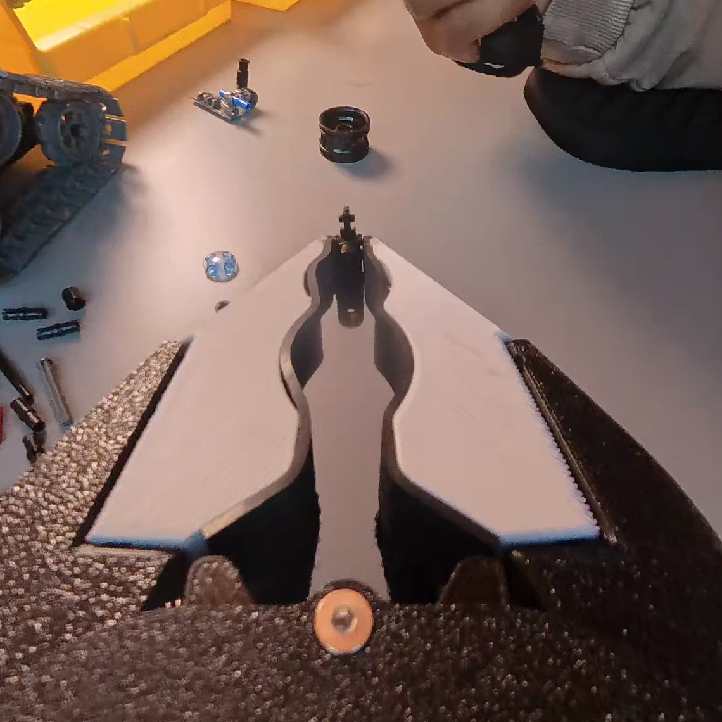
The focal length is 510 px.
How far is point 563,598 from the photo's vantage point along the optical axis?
2.44 inches

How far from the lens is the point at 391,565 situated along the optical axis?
17.7 centimetres

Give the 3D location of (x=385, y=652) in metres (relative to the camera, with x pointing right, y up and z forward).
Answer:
(0.002, -0.028, 0.054)

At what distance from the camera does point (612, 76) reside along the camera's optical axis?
0.985ft

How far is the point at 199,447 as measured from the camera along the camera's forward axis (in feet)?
0.26

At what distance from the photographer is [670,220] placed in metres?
0.28

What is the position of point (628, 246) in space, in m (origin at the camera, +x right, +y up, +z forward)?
(0.143, 0.064, 0.266)

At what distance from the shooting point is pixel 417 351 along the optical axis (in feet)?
0.31

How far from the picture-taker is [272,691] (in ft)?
0.17

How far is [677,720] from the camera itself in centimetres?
5.0

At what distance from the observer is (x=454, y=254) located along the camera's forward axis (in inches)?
10.13

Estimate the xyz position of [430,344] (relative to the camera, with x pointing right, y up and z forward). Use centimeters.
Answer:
(1.3, 0.4, 9.7)

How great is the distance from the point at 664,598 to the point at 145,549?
0.201ft
